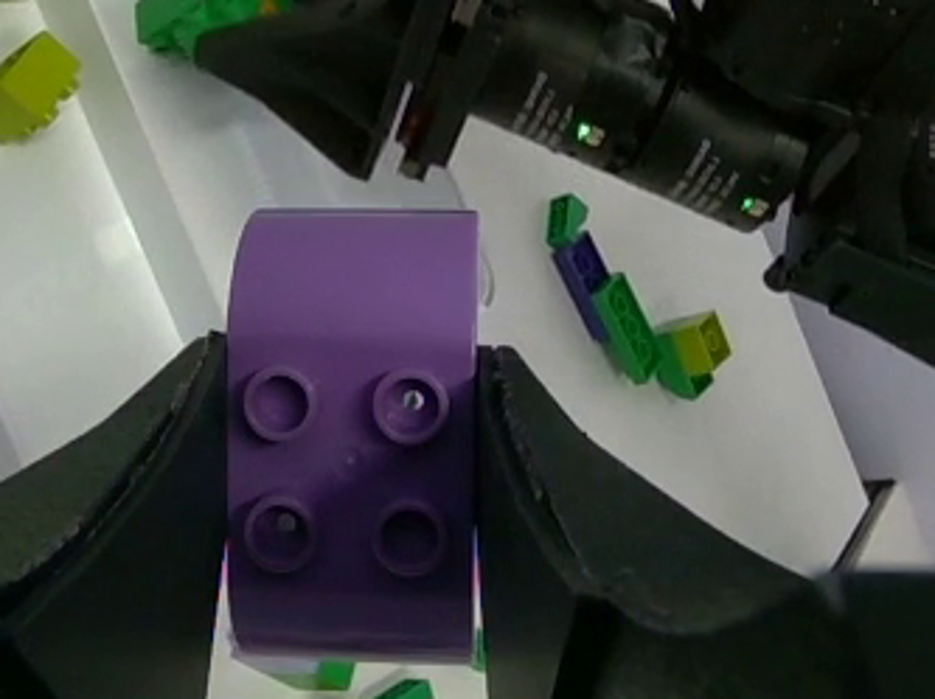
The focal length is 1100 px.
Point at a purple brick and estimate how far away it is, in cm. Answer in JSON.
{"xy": [352, 394], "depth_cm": 13.6}
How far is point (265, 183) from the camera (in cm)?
51.1
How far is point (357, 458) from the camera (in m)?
0.135
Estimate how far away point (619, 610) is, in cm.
6.1
